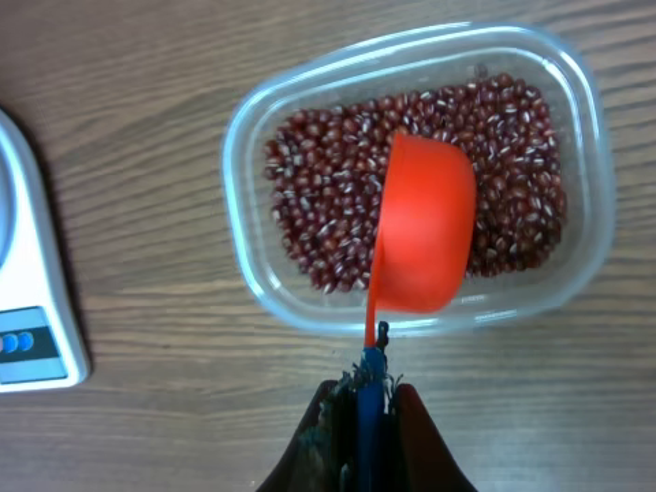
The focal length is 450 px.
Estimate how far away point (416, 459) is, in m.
0.062
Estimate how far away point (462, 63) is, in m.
0.182
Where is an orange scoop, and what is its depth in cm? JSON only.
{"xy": [429, 193], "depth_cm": 13.6}
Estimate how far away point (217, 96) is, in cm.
27.4
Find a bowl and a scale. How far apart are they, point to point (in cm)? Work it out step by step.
Bowl: at (429, 56), depth ~ 17.7 cm
Scale: at (17, 350), depth ~ 31.2 cm
Offset across the image ~ 31.6 cm
Depth offset = 31.2 - 17.7 = 13.5 cm
Distance = sqrt(offset across the image**2 + depth offset**2) = sqrt(31.6**2 + 13.5**2) = 34.4 cm
